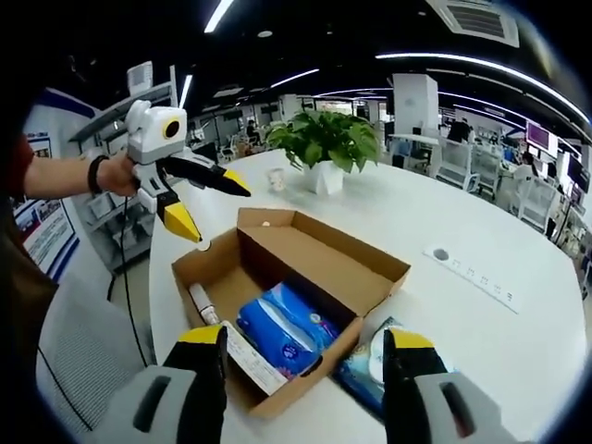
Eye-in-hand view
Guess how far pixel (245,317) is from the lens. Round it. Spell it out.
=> twenty-five centimetres
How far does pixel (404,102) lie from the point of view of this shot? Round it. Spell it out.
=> three hundred sixty-two centimetres
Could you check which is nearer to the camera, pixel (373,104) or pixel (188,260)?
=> pixel (188,260)
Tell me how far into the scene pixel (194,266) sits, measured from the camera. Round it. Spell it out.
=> thirty-three centimetres
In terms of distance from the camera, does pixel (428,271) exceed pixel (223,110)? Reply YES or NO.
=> NO
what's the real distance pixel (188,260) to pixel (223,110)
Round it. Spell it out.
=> six hundred seventy-three centimetres
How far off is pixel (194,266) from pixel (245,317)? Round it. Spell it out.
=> seventeen centimetres
